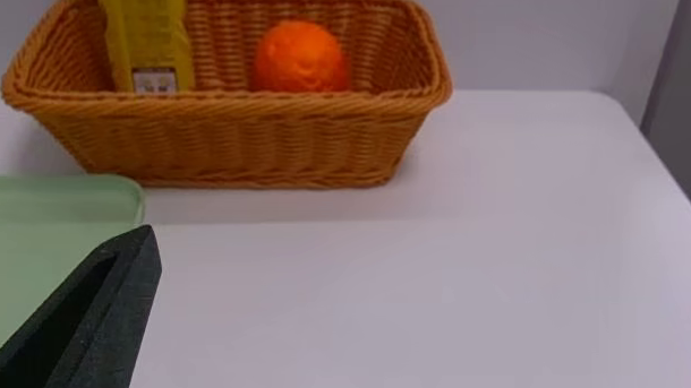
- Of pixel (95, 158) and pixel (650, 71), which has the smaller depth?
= pixel (95, 158)
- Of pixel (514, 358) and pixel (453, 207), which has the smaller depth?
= pixel (514, 358)
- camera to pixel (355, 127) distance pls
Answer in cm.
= 49.1
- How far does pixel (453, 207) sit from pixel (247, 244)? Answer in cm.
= 14.8
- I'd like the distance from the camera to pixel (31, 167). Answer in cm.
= 54.4
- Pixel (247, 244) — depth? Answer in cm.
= 47.9
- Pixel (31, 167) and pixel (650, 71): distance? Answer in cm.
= 53.5
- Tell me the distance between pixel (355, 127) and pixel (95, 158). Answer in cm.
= 18.1
